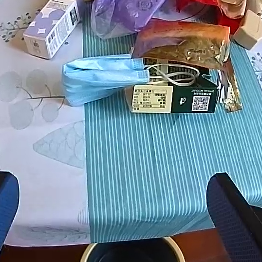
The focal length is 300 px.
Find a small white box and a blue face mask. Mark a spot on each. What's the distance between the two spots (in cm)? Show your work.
Small white box: at (53, 26), depth ≈ 34.6 cm
Blue face mask: at (99, 79), depth ≈ 27.6 cm
Difference in the image plane ≈ 9.1 cm
Depth difference = 34.6 − 27.6 = 7.0 cm
Distance = √(difference in the image plane² + depth difference²) = √(9.1² + 7.0²) = 11.5 cm
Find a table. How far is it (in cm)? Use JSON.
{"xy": [138, 172], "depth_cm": 28.5}
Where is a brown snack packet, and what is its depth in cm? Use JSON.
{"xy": [189, 45], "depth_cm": 30.1}
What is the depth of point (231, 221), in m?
0.09
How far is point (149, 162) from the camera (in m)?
0.29
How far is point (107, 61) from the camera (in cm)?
28.2
